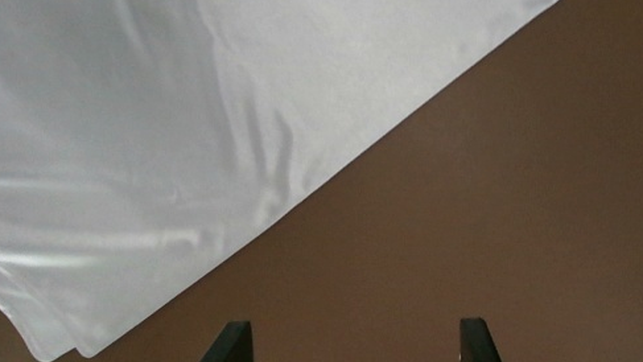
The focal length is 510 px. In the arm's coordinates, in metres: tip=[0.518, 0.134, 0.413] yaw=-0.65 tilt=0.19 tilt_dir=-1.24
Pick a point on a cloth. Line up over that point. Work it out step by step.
Cloth: at (189, 50)
Spot straight below the gripper: (314, 124)
Offset right in the image ≈ -0.125 m
Offset up in the image ≈ 0.083 m
Image right, in the arm's axes = (cos(yaw), sin(yaw)) = (cos(-0.65), sin(-0.65)) = (0.796, -0.605)
Image up, in the arm's axes = (-sin(yaw), cos(yaw)) = (0.605, 0.796)
Move = offset right × image right + offset up × image up = -0.125 × (0.796, -0.605) + 0.083 × (0.605, 0.796) = (-0.049, 0.142) m
Goal = tip + move = (0.518, 0.134) + (-0.049, 0.142) = (0.469, 0.276) m
Length of the move = √((-0.049)² + 0.142²) = 0.150 m
Lined up to begin with (within 0.02 m)? 0.150 ≥ 0.02, so no
